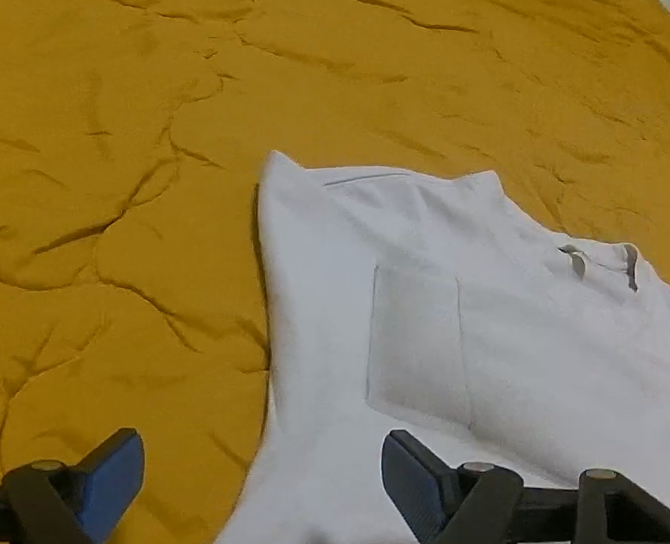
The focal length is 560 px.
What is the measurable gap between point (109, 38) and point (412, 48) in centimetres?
36.1

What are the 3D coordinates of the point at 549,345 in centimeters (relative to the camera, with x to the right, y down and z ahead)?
(12.6, 4.1, 30.5)

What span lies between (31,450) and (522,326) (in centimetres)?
25.9

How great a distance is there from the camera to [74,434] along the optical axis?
182 millimetres

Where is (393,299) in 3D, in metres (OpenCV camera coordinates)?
(0.030, 0.014, 0.280)

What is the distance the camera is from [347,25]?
57.7 centimetres

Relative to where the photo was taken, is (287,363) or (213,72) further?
(213,72)

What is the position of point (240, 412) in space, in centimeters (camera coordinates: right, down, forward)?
(-3.8, 5.7, 21.9)

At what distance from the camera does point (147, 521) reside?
0.561 feet

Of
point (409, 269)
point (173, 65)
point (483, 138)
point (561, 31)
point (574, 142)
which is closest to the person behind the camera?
point (409, 269)

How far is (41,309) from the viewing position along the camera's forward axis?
211 millimetres

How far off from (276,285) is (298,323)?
0.078 feet

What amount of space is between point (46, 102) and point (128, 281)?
0.143 metres

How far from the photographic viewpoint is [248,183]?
0.312 m

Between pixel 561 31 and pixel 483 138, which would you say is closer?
pixel 483 138

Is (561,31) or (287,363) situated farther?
(561,31)

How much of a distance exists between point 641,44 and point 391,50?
99.6 centimetres

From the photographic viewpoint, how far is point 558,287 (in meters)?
0.352

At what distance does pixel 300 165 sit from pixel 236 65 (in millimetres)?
125

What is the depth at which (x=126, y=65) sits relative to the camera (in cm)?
34.8

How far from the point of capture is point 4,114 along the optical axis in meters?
0.269

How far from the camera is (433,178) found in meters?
0.367

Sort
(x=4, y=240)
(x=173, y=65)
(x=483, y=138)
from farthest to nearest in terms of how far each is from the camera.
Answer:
(x=483, y=138), (x=173, y=65), (x=4, y=240)
